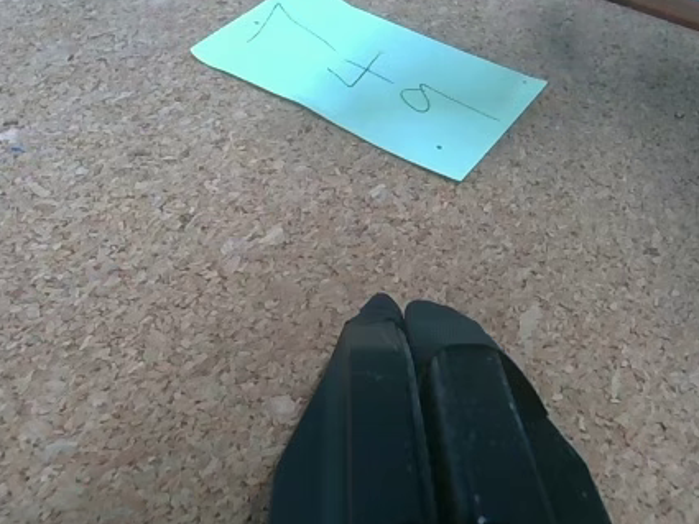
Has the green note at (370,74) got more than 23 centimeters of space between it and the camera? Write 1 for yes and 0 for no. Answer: 0
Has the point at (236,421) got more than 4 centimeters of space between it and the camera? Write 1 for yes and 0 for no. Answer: 1
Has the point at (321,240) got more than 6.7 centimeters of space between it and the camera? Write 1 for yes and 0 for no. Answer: 1
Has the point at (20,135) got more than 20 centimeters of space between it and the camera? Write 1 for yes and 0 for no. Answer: 0
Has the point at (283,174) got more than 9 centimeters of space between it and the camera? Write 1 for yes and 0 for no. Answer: 1
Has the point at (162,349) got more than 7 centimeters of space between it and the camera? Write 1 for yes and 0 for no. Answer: 1
